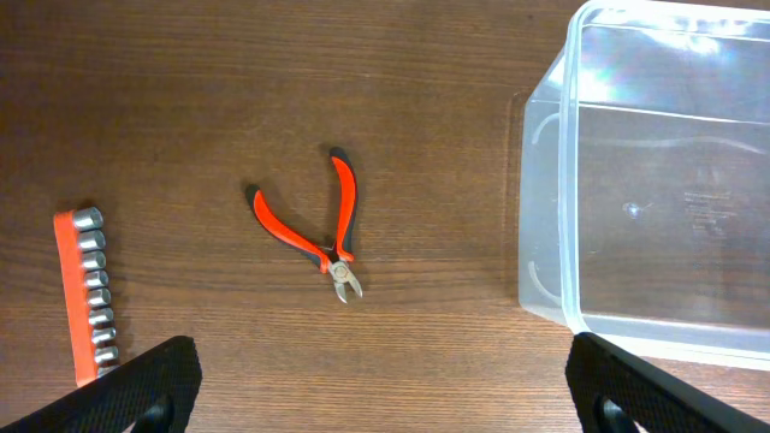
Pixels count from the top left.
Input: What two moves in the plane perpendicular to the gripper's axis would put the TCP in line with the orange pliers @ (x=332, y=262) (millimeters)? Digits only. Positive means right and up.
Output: [-37, -77]
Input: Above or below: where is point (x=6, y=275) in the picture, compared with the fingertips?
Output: above
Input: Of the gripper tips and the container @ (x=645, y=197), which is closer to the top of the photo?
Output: the container @ (x=645, y=197)
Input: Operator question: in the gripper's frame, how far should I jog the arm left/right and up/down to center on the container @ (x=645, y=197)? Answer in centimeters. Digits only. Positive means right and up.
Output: [+19.7, -4.4]
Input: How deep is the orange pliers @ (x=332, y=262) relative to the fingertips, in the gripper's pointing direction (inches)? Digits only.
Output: 6.3
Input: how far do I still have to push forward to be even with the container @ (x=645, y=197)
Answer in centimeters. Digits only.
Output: 20.1
